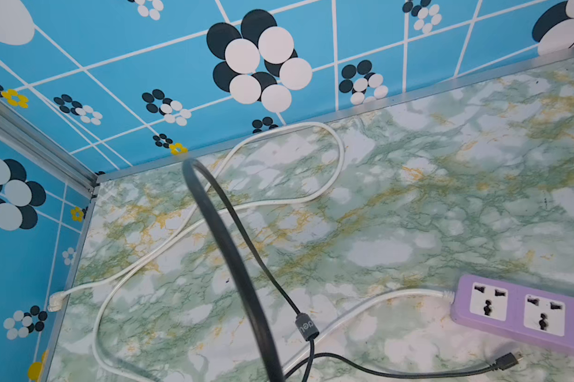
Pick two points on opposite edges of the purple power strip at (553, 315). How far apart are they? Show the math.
Real span ≈ 5.3 cm
Opposite edges: (546, 348), (558, 295)
Span in pixels = sqrt((558 - 546)^2 + (348 - 295)^2) = 54 px
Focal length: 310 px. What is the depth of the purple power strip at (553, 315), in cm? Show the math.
Depth = focal length * real span / span in pixels = 310 * 5.3 / 54 = 30.4 cm
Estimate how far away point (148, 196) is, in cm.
62.0
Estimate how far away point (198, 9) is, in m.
0.437
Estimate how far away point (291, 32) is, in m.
0.469
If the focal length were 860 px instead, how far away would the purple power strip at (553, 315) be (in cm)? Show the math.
Depth = focal length * real span / span in pixels = 860 * 5.3 / 54 = 84.4 cm
